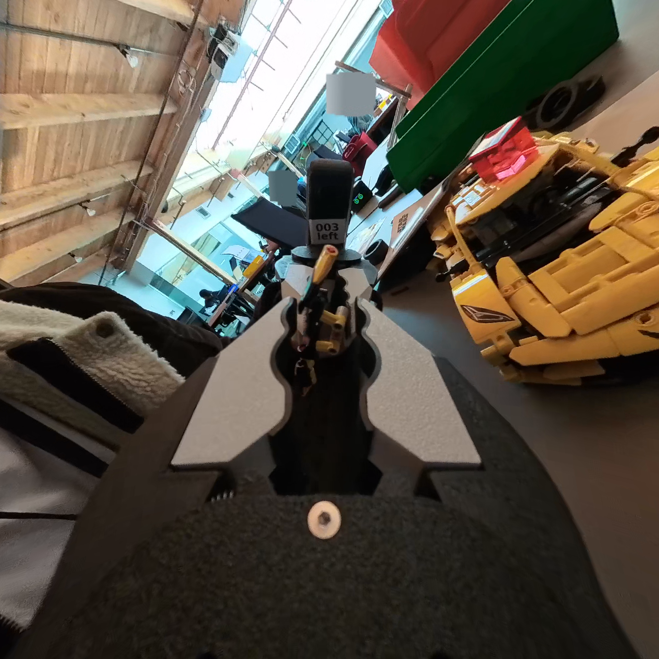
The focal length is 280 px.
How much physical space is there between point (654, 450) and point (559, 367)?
0.04 meters

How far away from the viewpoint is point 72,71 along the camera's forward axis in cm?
297.4

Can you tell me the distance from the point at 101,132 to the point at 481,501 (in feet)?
18.14

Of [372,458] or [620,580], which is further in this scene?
[620,580]

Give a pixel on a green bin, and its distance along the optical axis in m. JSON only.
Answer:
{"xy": [499, 89], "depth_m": 0.370}

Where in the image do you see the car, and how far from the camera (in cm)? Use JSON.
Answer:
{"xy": [552, 285], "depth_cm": 14.3}

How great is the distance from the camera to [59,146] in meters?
3.37

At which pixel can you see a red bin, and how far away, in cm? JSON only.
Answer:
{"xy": [446, 35], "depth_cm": 73.5}

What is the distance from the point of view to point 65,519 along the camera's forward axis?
0.693ft

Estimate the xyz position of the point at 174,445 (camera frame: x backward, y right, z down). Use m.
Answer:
(-0.066, -0.037, 0.028)

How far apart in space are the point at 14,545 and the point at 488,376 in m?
0.35

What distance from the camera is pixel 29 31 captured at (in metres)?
2.37

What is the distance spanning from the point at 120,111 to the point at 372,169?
418.0 centimetres

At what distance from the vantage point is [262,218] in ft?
3.90

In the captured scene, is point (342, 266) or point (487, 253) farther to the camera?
point (342, 266)

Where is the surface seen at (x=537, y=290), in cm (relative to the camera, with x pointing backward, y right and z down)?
(-15.0, 11.3, -2.1)

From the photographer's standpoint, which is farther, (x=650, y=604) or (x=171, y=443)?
(x=650, y=604)

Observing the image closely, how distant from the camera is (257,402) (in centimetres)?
7.8

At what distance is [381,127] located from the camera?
292.3 centimetres

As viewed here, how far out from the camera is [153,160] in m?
4.83
